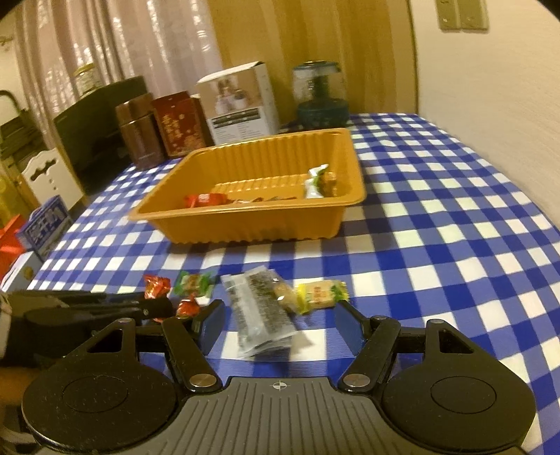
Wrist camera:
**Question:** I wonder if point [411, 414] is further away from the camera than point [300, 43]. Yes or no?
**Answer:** no

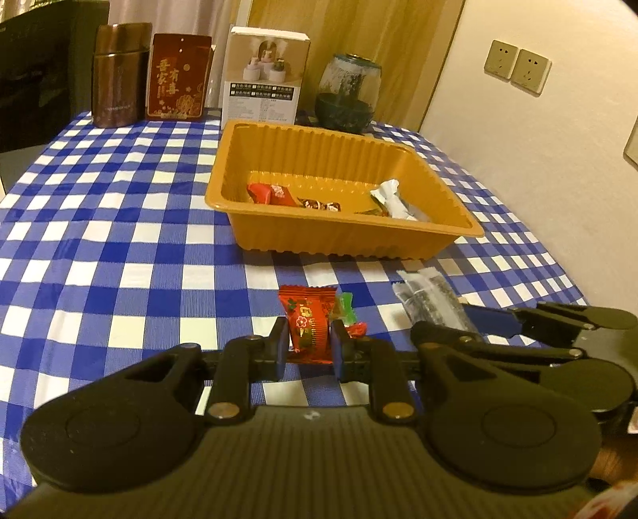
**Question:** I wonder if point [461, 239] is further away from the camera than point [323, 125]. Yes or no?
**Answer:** no

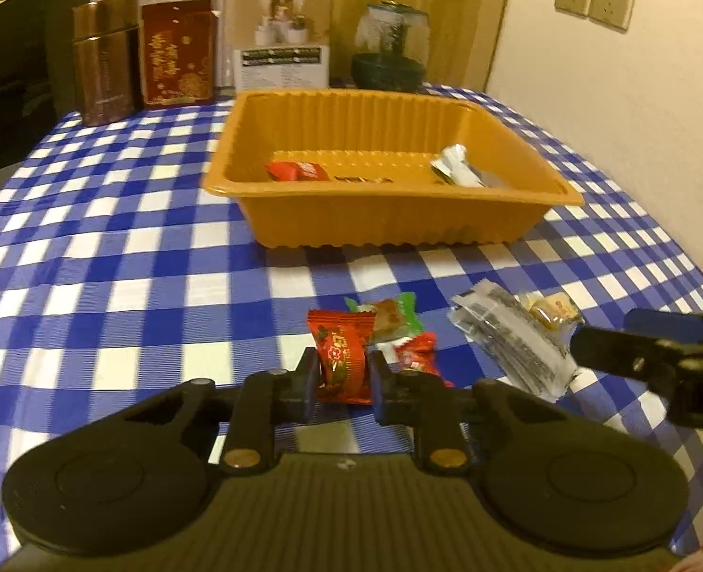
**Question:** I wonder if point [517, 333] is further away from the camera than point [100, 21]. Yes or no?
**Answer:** no

